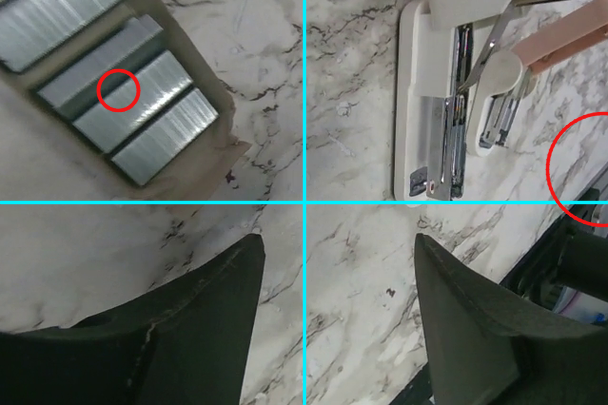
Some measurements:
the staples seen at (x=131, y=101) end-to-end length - 34 millimeters
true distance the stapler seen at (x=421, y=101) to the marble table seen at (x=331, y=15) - 65 millimeters
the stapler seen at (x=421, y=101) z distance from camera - 210 millimeters
